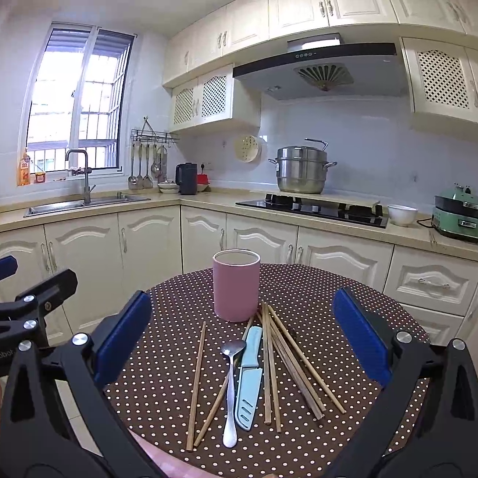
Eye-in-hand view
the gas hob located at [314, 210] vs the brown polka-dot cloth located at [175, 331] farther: The gas hob
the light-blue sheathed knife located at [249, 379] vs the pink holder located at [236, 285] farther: The pink holder
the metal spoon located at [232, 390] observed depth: 21.2 cm
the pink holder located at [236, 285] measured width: 7.7 cm
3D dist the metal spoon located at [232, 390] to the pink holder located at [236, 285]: 16.8 cm
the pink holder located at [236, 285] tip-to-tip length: 13.1 cm
